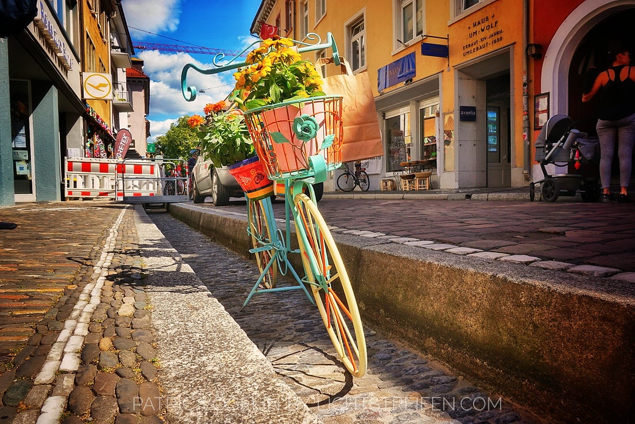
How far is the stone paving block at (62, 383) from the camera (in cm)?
138.6
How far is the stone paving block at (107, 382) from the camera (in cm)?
141.9
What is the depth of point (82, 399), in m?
1.314
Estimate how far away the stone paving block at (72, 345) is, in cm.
169.7
